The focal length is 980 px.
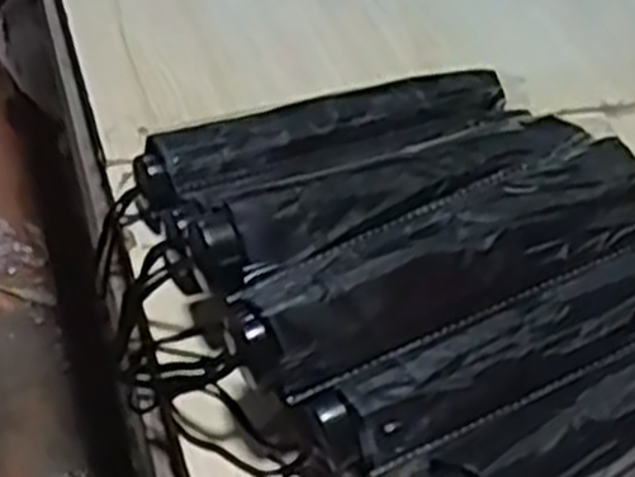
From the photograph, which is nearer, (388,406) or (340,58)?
(388,406)

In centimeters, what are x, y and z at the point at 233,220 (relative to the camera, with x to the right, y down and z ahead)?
(-4.2, -0.9, 49.0)

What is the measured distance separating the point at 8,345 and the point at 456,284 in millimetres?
1095

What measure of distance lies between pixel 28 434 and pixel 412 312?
3.332 ft

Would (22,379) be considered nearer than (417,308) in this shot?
No

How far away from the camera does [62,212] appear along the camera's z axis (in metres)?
1.559

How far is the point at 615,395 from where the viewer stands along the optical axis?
1.574ft

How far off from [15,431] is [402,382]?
102.1cm

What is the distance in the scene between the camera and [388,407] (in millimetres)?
456

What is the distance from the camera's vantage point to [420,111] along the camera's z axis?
1.998 feet

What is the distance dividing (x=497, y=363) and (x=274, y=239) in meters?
0.125

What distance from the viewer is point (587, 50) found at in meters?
0.736

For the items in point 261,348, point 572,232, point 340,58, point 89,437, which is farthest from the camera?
point 89,437

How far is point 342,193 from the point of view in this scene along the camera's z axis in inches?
19.96

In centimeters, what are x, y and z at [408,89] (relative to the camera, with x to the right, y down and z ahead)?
(5.7, -9.3, 61.6)

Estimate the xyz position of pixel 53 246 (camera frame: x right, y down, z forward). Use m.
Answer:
(-0.417, 0.013, 1.549)

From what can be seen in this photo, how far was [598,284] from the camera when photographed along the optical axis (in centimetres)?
50.3

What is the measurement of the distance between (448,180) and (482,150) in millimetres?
35

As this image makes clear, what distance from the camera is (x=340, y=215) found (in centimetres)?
50.1

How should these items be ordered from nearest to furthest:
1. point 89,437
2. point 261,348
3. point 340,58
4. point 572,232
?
point 261,348 < point 572,232 < point 340,58 < point 89,437

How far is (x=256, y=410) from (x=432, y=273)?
113mm

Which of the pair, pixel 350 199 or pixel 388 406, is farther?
pixel 350 199

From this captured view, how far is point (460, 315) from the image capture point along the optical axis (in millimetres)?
475
